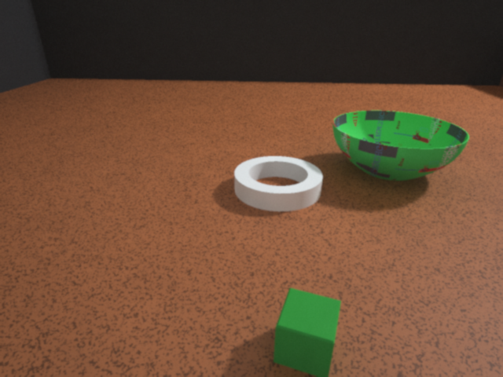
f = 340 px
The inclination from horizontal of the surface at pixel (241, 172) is 0°.
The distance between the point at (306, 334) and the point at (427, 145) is 42 cm.
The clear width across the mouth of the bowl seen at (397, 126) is 17 cm.
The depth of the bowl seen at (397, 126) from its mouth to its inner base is 6 cm.
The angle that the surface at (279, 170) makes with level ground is 90°.
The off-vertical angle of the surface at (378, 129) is 31°.
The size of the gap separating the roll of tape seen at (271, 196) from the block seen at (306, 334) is 16 cm.
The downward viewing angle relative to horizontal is 28°.
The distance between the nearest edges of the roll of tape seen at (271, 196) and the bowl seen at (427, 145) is 5 cm.
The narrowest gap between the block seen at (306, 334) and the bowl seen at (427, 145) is 24 cm.
